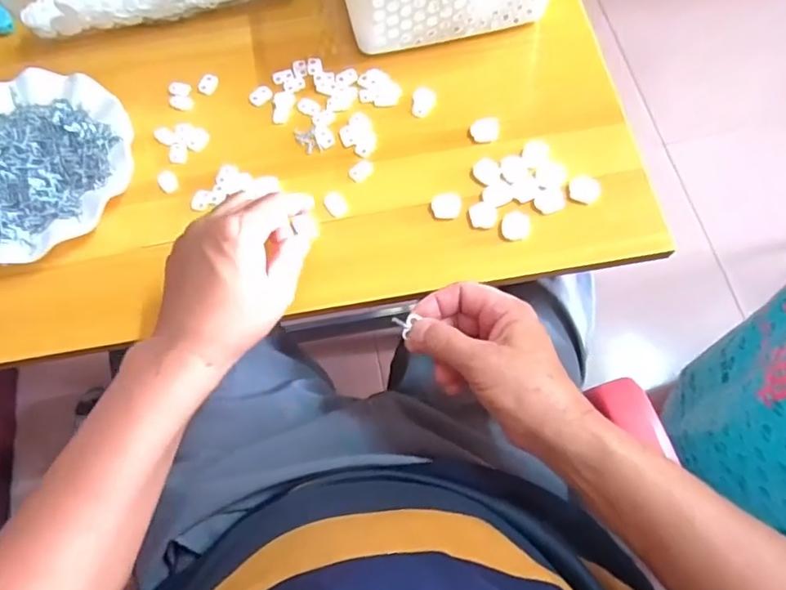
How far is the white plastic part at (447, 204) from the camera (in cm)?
45.4
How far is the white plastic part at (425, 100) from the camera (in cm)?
49.5
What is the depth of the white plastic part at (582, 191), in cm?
45.2
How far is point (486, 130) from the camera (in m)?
0.474
